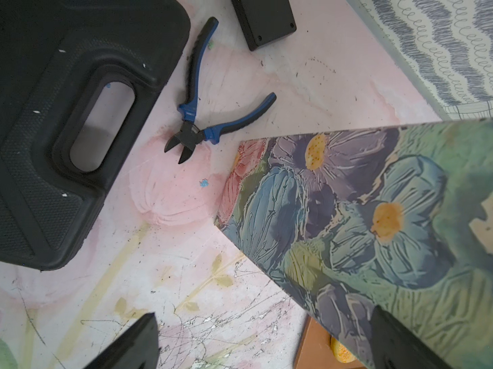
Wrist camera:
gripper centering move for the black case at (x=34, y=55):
15.5 cm left; 9.9 cm up
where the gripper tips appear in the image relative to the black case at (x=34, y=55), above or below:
below
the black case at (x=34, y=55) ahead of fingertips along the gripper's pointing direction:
11.4 cm
